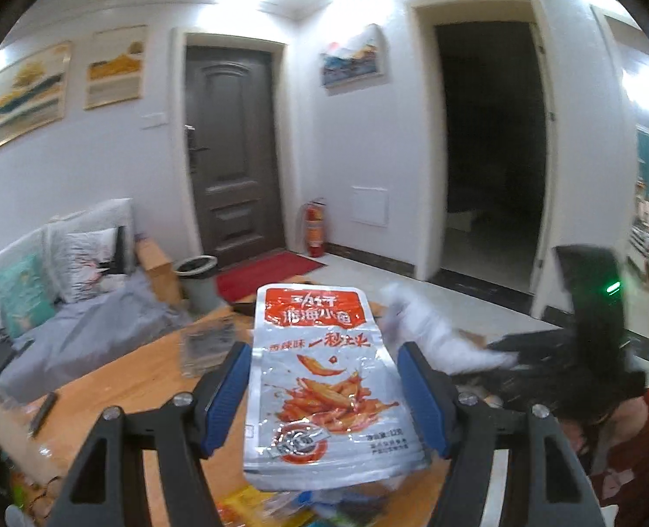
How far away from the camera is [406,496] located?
0.806ft

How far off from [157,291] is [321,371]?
3.717 feet

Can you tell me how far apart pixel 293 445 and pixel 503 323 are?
5.328 ft

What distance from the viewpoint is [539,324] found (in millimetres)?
1217

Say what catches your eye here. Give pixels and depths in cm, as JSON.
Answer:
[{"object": "silver snack packet", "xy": [318, 386], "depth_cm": 10.5}, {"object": "wooden counter", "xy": [129, 386], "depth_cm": 43.5}]

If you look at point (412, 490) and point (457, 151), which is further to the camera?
point (457, 151)

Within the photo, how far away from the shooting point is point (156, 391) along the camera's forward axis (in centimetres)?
43.6

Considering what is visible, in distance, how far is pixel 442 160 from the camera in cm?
168.2

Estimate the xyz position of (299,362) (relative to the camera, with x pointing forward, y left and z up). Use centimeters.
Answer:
(11.5, 1.1, -4.5)

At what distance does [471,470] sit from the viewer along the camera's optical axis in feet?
0.141

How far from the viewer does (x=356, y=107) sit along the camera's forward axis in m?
1.796

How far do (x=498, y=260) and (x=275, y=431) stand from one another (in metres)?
2.574

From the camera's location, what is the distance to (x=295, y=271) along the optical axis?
220.5cm

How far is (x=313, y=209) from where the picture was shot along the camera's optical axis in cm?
229.7

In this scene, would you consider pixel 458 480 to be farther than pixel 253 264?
No

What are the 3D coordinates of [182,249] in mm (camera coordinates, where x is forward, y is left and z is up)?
(1741, 1020, 113)

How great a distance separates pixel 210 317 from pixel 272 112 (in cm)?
219.3
